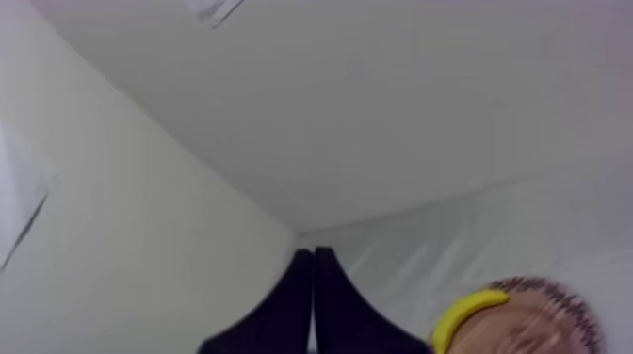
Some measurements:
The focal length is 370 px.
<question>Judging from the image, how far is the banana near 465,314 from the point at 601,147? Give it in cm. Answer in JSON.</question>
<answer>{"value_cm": 38.3}</answer>
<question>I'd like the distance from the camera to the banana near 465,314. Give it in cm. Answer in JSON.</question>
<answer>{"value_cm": 52.2}</answer>
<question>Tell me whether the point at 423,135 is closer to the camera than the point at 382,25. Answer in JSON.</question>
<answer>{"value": false}</answer>
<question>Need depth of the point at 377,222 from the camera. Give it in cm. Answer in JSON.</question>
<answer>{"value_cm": 87.0}</answer>
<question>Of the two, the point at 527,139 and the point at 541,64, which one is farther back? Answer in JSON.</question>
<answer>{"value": "point at 527,139"}</answer>
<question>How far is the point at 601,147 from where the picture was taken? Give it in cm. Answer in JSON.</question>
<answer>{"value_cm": 51.7}</answer>
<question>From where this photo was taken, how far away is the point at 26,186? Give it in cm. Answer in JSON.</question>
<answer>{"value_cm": 57.1}</answer>
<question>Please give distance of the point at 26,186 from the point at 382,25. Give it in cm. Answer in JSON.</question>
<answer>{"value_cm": 74.9}</answer>
